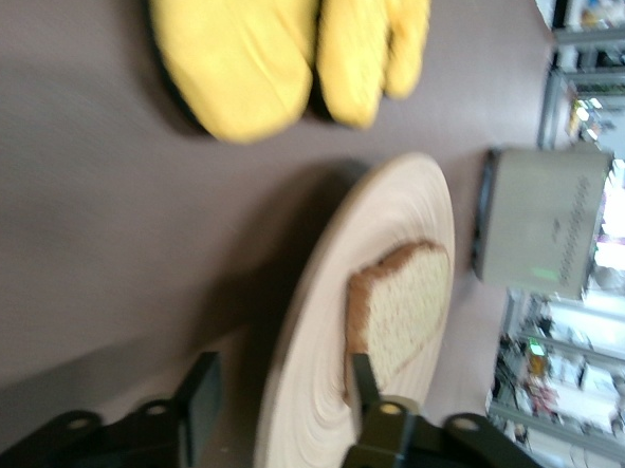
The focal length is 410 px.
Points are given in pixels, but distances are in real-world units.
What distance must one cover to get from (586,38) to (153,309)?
1.349 m

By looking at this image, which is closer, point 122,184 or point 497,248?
point 122,184

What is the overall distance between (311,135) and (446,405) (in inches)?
27.34

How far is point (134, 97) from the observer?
0.149 m

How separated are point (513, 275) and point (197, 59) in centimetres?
69.5

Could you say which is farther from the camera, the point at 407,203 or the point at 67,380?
the point at 407,203

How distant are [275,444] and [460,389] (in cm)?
80.0

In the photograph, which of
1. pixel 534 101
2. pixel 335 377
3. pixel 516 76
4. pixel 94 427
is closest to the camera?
pixel 94 427

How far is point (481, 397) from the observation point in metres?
1.210

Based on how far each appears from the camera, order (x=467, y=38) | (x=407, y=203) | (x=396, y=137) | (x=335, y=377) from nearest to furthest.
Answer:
(x=335, y=377) < (x=407, y=203) < (x=396, y=137) < (x=467, y=38)

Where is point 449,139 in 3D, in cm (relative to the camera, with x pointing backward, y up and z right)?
(-49.3, 11.3, 16.5)

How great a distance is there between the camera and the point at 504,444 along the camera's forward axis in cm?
10.0

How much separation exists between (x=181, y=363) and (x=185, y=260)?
5.0 cm

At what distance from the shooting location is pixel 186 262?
18.4cm

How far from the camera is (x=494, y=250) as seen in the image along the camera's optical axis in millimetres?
718

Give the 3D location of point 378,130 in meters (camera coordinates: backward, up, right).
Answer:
(-0.322, 0.081, 0.051)

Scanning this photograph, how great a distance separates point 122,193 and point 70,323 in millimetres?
50

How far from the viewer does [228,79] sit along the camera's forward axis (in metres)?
0.164

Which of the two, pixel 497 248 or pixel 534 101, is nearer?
pixel 497 248

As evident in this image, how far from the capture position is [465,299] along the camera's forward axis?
2.470ft

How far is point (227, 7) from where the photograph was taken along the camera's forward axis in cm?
15.6

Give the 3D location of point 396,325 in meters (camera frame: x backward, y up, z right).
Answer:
(-0.288, -0.065, 0.059)

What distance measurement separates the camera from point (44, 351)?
138 mm
